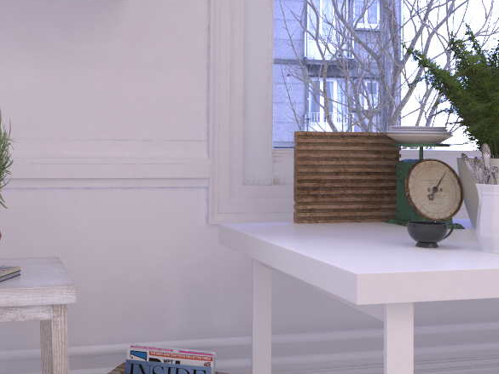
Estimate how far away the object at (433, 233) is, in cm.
151.9
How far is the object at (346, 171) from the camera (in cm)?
197.9
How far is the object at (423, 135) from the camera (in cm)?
192.9
